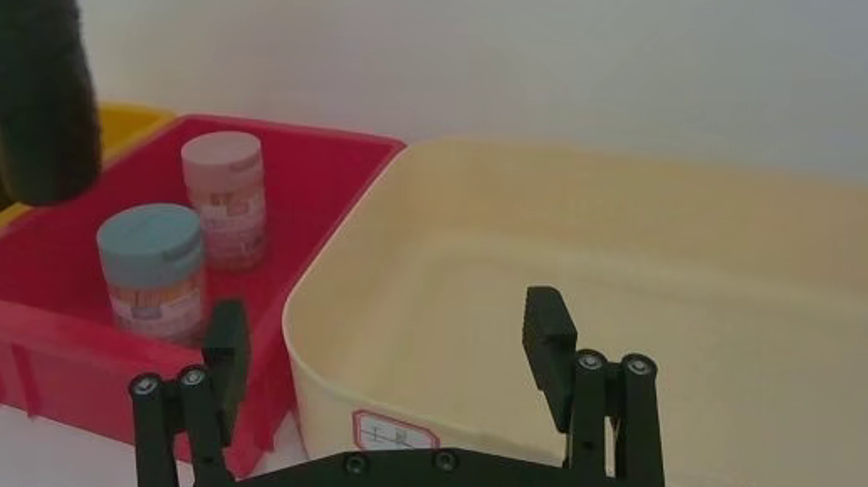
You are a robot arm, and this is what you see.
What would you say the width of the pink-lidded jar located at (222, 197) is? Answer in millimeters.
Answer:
My estimate is 45 mm.
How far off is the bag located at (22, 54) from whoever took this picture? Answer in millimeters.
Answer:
That's 235 mm.
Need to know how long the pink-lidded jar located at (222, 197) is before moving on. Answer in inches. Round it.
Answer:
Around 3 in, longest side.
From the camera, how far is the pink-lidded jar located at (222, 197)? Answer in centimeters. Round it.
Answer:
Estimated at 40 cm.
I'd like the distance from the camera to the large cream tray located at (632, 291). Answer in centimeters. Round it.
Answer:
Close to 41 cm.
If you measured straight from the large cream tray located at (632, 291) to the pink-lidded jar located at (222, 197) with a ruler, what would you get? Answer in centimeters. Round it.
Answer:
About 26 cm.
